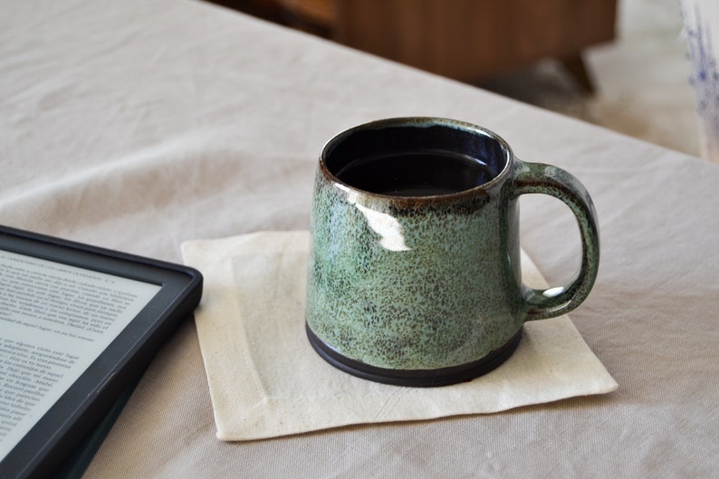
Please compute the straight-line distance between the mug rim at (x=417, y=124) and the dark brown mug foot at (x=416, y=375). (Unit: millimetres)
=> 114 millimetres
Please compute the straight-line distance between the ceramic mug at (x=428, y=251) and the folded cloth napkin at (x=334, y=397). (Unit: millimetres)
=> 80 millimetres
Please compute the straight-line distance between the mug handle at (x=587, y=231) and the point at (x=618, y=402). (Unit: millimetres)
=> 75 millimetres
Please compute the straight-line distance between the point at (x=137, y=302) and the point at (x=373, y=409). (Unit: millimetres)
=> 123 millimetres
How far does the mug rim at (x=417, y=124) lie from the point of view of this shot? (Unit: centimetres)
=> 55.9 centimetres
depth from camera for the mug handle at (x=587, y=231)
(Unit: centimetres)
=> 52.4 centimetres
